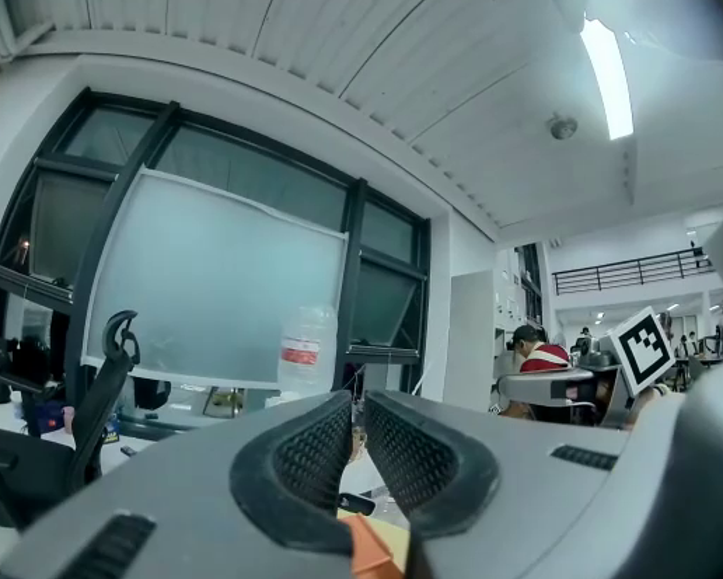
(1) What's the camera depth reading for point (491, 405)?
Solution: Around 154 cm.
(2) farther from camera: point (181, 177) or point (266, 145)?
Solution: Point (266, 145), I'd say.
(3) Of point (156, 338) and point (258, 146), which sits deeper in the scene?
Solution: Point (258, 146) lies farther out.
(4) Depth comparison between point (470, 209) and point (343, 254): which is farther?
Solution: That's point (470, 209).
